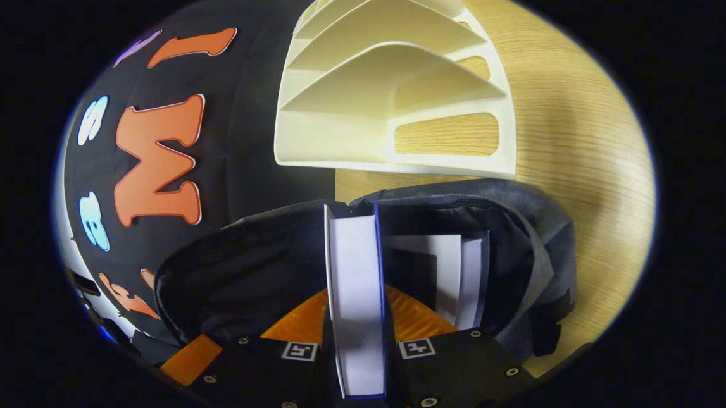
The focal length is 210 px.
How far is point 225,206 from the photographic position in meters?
0.45

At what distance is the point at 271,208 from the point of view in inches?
20.83

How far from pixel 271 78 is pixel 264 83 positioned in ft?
0.09

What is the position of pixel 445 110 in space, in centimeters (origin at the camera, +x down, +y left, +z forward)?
(-12.6, -10.0, 20.3)

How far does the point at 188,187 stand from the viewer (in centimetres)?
36.7

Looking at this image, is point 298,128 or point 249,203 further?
point 249,203

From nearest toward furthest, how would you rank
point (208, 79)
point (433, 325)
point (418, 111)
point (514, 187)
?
point (433, 325), point (514, 187), point (418, 111), point (208, 79)

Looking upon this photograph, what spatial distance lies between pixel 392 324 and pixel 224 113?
0.56 meters

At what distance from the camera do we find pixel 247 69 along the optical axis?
1.172ft

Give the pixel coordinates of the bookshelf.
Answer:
(387, 100)

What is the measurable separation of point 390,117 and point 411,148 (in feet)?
0.25

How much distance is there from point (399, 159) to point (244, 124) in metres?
0.40

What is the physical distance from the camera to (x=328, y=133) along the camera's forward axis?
11.06 inches

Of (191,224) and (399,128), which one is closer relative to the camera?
(399,128)

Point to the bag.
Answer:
(533, 239)

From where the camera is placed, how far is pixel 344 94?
20.3 cm

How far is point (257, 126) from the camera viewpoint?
0.44m

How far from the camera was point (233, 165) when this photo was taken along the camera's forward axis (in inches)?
16.98

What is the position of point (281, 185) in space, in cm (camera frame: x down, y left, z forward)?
(-6.1, 22.7, 53.2)
